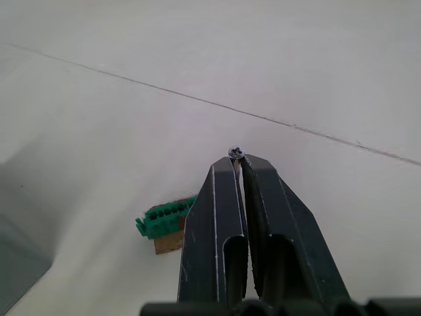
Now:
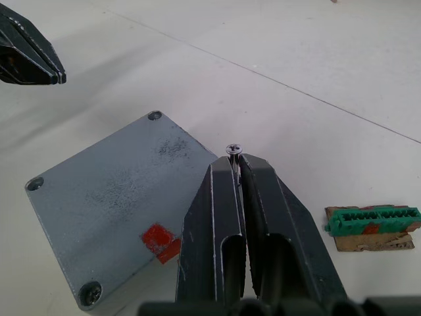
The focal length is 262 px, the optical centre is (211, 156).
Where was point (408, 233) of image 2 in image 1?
hidden
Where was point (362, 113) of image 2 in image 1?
[214, 98]
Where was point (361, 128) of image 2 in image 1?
[210, 114]
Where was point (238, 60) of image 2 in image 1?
[99, 62]
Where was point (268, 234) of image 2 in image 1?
on the gripper
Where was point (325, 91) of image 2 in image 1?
[183, 81]
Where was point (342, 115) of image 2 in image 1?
[194, 103]
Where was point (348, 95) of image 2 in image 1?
[204, 82]
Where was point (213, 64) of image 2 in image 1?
[71, 70]
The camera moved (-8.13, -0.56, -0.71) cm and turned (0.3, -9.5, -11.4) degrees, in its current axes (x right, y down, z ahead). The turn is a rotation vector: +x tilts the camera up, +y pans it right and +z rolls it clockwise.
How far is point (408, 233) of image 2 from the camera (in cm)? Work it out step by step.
Same point in image 1: hidden, so can't triangulate
Depth ≈ 14.6 cm
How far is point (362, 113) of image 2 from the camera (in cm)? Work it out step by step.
Same point in image 1: (214, 98)
Lens distortion: small
With the camera's turn undone = (214, 98) rotated by (-0.3, 9.5, 11.4) degrees = (269, 104)
Disparity in x = 269 - 362 = -93 px
Pixels from centre = 269 - 211 = 58 px
Depth = (focal length · move right - pixels from centre · move ahead) / disparity = (262 · (-8.13) - 58 · (-0.71)) / (-93) = (-2130.06 - (-41.18)) / (-93) = -2088.88 / (-93) = 22.5 cm
